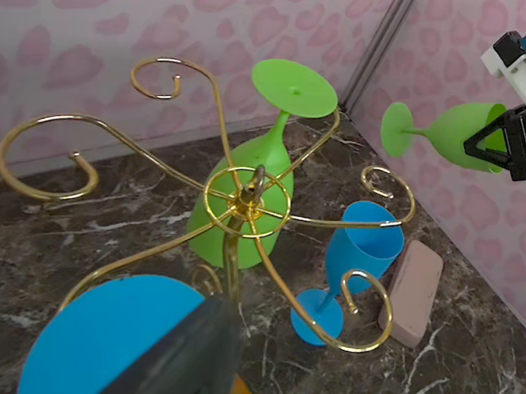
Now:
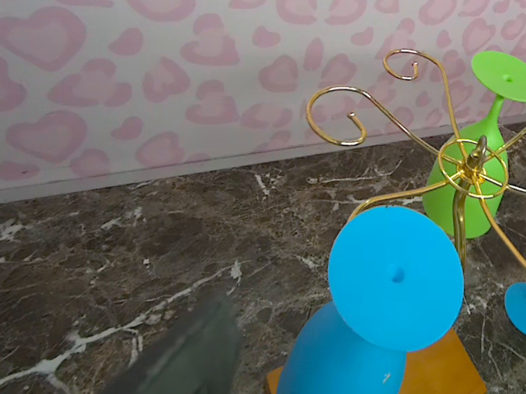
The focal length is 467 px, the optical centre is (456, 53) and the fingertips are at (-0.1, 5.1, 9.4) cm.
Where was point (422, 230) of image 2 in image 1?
[172, 301]
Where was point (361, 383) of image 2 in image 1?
out of view
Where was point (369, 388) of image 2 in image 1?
out of view
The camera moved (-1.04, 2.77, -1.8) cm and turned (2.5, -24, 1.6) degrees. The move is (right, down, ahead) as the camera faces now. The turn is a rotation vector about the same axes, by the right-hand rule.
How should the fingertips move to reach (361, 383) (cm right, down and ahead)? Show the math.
Same point in image 1: out of view, so can't triangulate
Estimated depth ≈ 28.5 cm
Right of the camera ≈ -5.7 cm
Down from the camera ≈ 18.9 cm
From the fingertips = (right, down, depth) − fingertips = (-5.7, 18.9, 28.5) − (-0.1, 5.1, 9.4) = (-5.6, 13.8, 19.1) cm
If I closed now, would that point be between the fingertips? no
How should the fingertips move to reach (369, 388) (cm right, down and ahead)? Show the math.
Same point in image 1: out of view, so can't triangulate
Estimated depth ≈ 28.7 cm
Right of the camera ≈ -5.3 cm
Down from the camera ≈ 19.2 cm
From the fingertips = (right, down, depth) − fingertips = (-5.3, 19.2, 28.7) − (-0.1, 5.1, 9.4) = (-5.2, 14.1, 19.3) cm
If I closed now, would that point be between the fingertips? no
